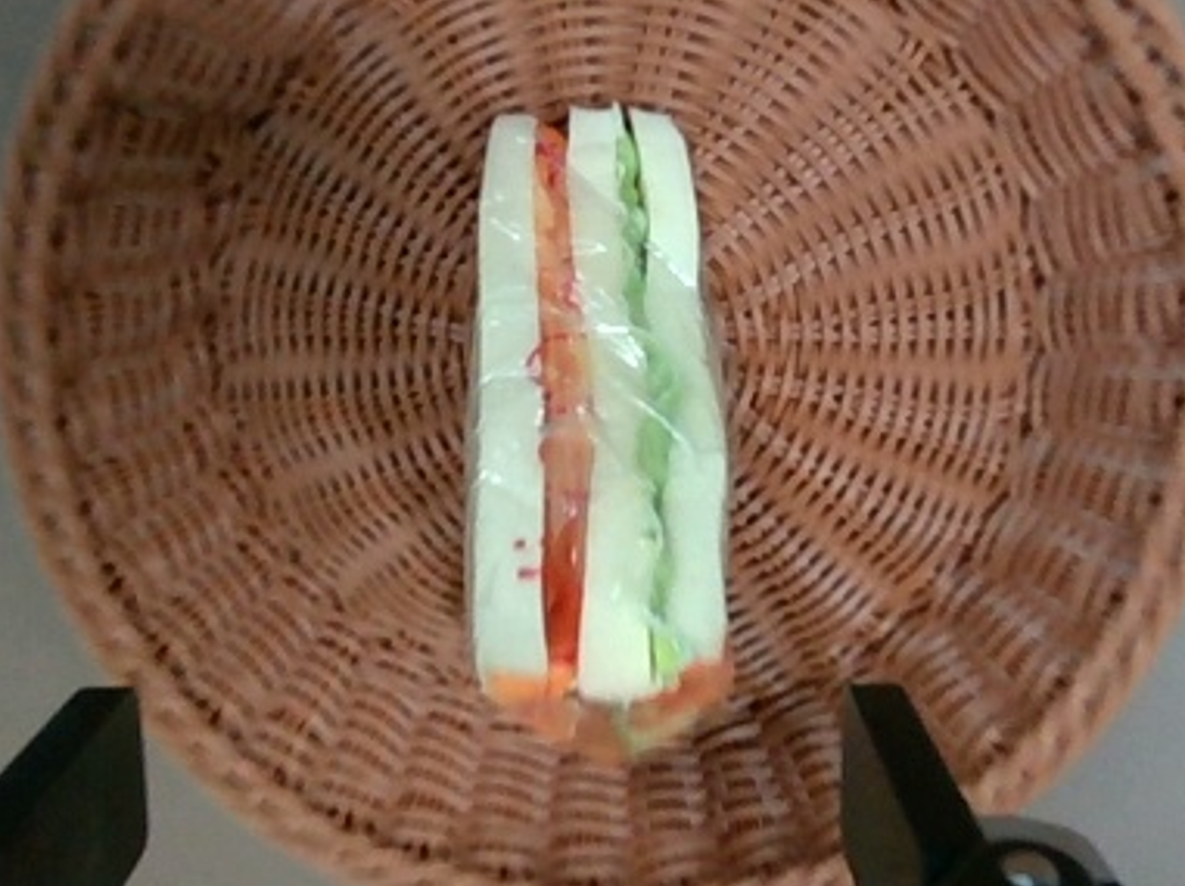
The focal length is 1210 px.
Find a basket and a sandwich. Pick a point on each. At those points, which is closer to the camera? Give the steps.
Basket: at (1012, 169), depth ~ 30.3 cm
Sandwich: at (598, 427), depth ~ 23.2 cm
Depths: 23.2 < 30.3
Closer: sandwich
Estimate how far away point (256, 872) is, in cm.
35.9
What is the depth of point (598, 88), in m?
0.31
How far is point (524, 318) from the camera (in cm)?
24.9
